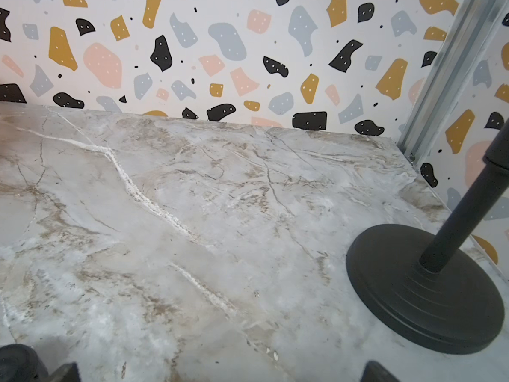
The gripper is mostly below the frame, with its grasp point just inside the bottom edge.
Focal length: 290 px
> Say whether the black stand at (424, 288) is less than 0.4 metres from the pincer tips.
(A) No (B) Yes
(B)
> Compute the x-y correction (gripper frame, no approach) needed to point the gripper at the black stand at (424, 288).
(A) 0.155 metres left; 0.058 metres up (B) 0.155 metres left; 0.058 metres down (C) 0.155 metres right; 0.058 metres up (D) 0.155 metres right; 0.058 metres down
(D)
